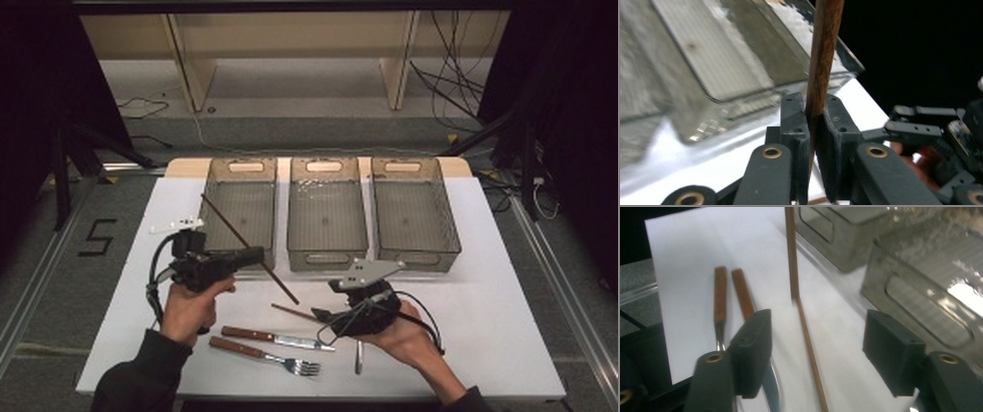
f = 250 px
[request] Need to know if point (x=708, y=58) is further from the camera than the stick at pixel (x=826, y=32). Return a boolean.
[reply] True
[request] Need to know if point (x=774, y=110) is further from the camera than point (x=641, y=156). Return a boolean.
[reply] True
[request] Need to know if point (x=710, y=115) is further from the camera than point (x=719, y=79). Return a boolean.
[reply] False
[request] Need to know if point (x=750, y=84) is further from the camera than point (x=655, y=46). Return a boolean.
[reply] True
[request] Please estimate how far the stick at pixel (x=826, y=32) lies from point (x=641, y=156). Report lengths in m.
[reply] They're about 0.205 m apart.
